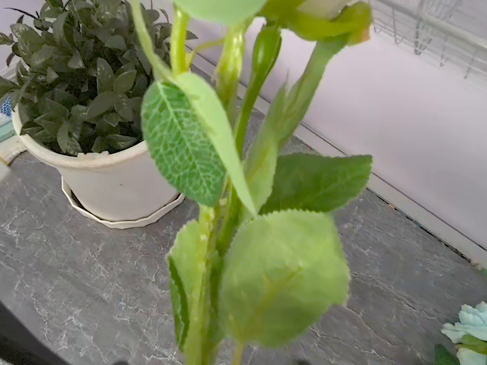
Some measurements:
**A person stands opposite the camera, facing it. Is 'reach left from the leaf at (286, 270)' the right advice for getting the green plant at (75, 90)?
(a) yes
(b) no**
b

**To slide the green plant away from the leaf, which way do I push it, left or right, from the camera's view?
(a) right
(b) left**
b

**Calling sorted(objects, key=lambda o: o.y) on pixel coordinates with y pointing down, which is last, the green plant or the leaf?
(a) the green plant
(b) the leaf**
b

**Would cropping away the left half of this picture keep the part of the white pot at (119, 186) in view?
(a) no
(b) yes**
a

**Would a student be correct in claiming the camera is closer to the green plant than to the leaf?
(a) yes
(b) no**
b

